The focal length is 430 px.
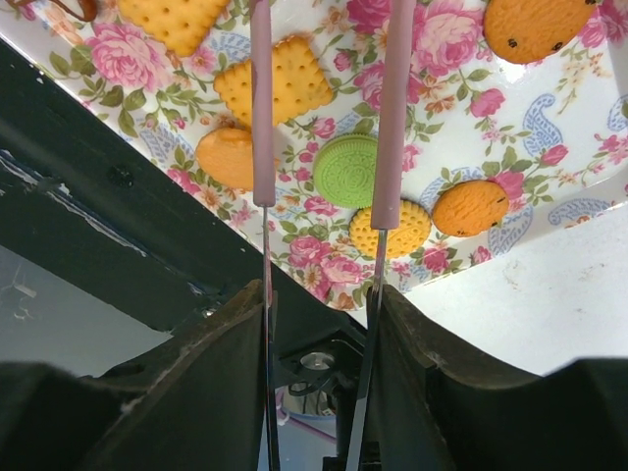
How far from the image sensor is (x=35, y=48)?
17.9cm

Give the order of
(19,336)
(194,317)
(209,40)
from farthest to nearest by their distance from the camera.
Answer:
(19,336), (194,317), (209,40)

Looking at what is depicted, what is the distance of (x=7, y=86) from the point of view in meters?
0.207

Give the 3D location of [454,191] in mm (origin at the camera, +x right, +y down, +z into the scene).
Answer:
(79, -24, 235)

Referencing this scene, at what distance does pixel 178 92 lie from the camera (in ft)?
0.665

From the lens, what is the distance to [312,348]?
0.378m

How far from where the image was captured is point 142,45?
188mm

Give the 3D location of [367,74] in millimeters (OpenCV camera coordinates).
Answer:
(24, -73, 192)

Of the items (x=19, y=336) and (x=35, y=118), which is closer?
(x=35, y=118)

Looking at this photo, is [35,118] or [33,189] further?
[33,189]

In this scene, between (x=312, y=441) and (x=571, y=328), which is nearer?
(x=571, y=328)

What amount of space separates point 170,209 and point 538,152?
21.2 cm

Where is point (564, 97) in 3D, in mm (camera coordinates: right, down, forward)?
(120, -66, 198)

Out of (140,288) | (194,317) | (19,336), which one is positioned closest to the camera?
(140,288)

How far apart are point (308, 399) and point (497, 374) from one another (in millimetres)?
406

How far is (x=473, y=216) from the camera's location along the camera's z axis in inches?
9.56

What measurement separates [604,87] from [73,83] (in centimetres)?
24.3

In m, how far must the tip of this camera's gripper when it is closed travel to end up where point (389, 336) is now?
0.051

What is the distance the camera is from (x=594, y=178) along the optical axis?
23.2 cm

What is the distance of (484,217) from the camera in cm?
24.4

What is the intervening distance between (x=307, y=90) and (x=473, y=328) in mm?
252

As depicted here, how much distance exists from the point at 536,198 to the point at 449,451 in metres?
0.223

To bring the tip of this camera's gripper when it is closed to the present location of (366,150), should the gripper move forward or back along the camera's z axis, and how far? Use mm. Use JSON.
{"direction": "forward", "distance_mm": 63}

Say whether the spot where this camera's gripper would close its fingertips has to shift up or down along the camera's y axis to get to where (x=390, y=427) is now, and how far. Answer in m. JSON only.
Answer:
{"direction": "down", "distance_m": 0.026}

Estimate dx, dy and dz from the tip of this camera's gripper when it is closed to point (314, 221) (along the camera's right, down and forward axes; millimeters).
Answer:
(-2, -27, 112)

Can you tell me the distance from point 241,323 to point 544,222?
0.213 meters

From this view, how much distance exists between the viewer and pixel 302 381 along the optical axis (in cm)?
41.4
